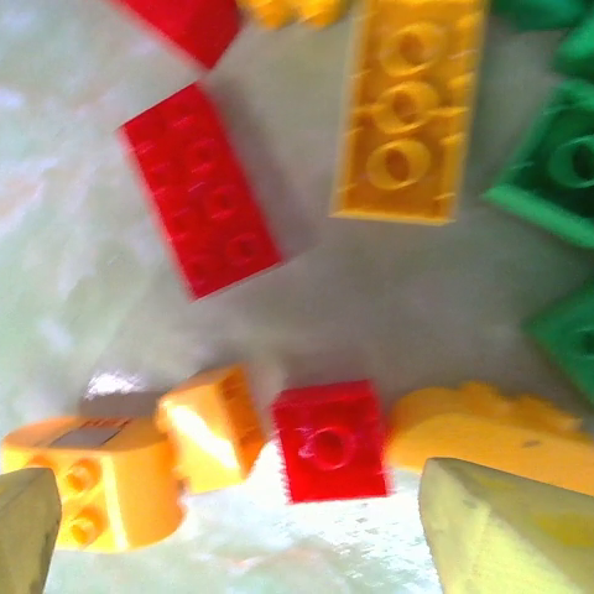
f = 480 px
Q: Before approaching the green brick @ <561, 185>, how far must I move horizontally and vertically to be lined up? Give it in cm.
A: right by 8.7 centimeters / up by 4.6 centimeters
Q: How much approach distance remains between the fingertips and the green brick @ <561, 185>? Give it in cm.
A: approximately 6.0 centimeters
